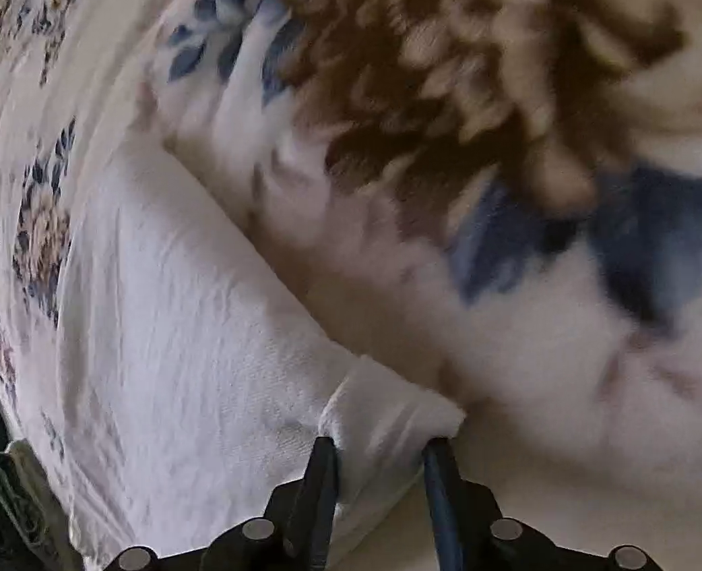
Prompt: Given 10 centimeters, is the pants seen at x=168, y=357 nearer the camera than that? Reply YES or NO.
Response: NO

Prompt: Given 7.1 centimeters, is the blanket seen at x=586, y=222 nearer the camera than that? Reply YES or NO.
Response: NO

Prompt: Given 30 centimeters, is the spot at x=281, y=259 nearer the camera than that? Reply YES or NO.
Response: YES

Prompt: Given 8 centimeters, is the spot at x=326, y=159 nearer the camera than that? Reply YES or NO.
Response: NO

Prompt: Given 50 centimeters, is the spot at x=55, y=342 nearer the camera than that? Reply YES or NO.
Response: YES

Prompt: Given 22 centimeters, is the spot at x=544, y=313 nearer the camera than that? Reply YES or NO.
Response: YES

